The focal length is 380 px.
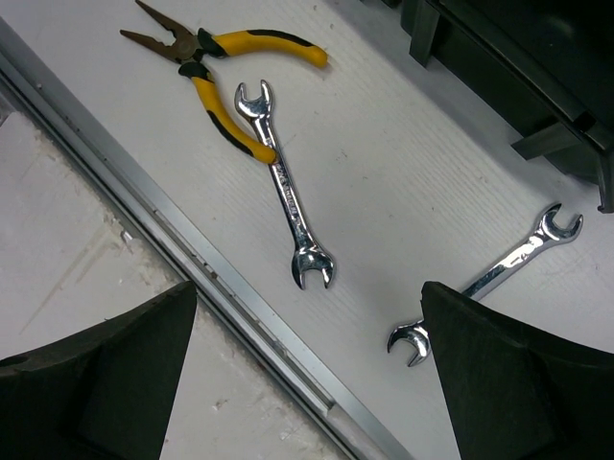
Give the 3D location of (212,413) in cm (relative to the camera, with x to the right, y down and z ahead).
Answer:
(-7.6, 13.8, 28.5)

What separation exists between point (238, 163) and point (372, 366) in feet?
0.573

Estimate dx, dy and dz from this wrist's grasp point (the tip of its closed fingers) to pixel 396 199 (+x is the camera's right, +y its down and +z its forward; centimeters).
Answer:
(5.9, -4.6, 10.7)

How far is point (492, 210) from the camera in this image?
245 millimetres

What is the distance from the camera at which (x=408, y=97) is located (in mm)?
250

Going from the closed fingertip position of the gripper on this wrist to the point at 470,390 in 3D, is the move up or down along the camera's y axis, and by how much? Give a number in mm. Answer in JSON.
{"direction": "down", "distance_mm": 21}

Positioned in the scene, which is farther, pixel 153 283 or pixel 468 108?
pixel 153 283

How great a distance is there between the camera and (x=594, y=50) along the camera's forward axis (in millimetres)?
227

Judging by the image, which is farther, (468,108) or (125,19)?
(125,19)

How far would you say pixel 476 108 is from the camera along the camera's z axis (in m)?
0.242

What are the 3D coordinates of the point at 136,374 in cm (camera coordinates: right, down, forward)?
(-4.6, 3.7, 9.9)

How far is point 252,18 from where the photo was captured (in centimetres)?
26.6

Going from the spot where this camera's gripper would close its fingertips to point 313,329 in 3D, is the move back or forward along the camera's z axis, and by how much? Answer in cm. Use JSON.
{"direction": "forward", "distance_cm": 12.4}

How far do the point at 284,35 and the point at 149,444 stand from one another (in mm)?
243

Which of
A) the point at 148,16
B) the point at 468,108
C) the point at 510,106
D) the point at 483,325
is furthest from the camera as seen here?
the point at 148,16

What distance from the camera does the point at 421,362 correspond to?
0.260 meters

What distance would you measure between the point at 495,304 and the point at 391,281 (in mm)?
69

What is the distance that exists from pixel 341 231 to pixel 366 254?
24 mm

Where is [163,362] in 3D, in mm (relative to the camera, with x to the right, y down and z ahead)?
(-46, 41, 117)

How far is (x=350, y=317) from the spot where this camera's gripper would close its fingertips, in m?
0.127

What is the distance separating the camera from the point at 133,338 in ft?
0.320

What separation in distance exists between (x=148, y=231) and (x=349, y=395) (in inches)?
7.77

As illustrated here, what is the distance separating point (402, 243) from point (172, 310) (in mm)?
172

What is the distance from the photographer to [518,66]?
168 mm

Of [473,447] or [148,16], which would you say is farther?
[148,16]

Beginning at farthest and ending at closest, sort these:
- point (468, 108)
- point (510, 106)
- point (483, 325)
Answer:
point (468, 108), point (510, 106), point (483, 325)

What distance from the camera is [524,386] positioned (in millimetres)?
78
